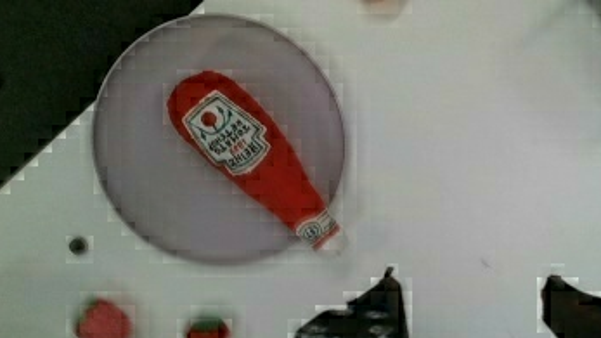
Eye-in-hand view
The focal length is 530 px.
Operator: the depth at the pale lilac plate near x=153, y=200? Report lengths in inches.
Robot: Approximately 21 inches
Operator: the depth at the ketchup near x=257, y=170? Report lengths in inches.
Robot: Approximately 19 inches
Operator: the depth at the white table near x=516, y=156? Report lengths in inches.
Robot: Approximately 21 inches
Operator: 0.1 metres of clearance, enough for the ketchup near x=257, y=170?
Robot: Yes
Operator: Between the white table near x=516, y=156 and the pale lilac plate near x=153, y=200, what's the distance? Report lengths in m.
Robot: Approximately 0.36 metres
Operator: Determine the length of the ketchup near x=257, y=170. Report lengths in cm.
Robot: Approximately 20 centimetres
